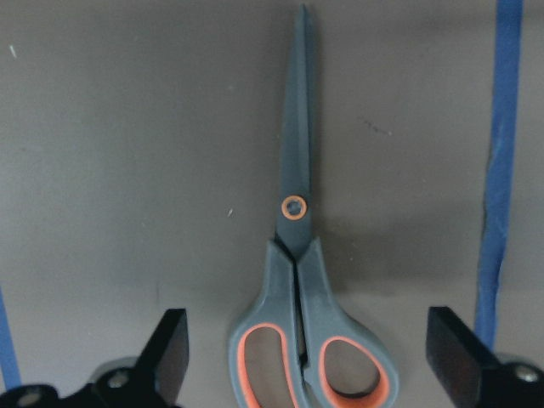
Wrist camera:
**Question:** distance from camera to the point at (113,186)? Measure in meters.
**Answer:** 0.182 m

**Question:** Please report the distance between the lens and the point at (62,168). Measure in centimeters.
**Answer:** 18.2 cm

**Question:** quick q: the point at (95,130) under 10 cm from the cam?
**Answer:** No

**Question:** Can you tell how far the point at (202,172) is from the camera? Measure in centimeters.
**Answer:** 17.8 cm

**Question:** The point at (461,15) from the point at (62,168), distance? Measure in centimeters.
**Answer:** 18.5 cm

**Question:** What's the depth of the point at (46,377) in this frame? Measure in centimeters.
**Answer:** 20.2 cm

